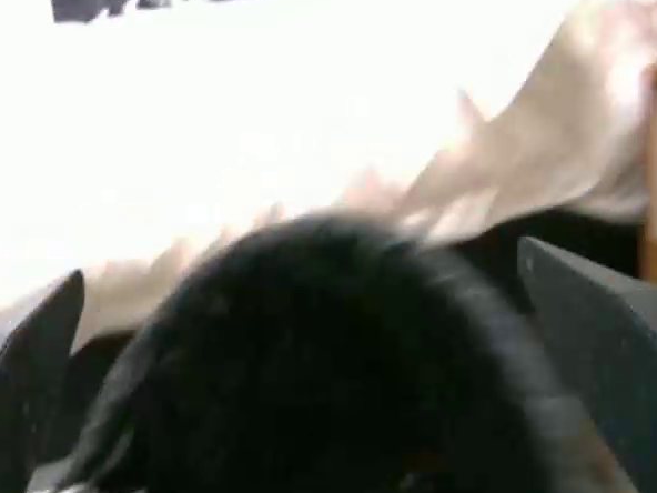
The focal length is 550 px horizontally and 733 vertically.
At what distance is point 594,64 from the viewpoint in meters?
0.60

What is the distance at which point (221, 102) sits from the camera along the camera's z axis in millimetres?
553

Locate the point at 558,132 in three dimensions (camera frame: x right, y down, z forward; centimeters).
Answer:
(26.2, -9.9, 66.3)

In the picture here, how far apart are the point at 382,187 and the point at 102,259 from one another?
11.84 inches

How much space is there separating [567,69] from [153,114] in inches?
16.76

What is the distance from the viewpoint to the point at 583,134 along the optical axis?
2.167ft

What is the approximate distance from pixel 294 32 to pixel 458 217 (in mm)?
250

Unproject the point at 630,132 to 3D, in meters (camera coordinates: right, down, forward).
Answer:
(0.358, -0.104, 0.699)

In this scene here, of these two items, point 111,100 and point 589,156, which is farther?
point 589,156

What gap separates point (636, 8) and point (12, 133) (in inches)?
31.30

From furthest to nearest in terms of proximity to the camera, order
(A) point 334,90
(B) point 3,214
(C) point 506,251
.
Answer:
(C) point 506,251 → (A) point 334,90 → (B) point 3,214

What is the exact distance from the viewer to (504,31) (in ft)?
1.84

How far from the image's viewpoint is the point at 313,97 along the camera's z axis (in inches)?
22.96

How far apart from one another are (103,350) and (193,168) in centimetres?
18.2

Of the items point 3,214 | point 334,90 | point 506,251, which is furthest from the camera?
point 506,251

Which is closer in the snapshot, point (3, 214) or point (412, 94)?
point (3, 214)

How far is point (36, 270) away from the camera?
48.2 cm

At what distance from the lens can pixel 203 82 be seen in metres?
0.55

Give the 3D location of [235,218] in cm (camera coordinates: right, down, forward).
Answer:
(-9.6, -2.2, 55.5)

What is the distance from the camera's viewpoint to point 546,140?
662 mm

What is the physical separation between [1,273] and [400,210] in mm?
413

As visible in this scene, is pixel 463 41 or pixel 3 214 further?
pixel 463 41

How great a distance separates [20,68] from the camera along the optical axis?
490 millimetres
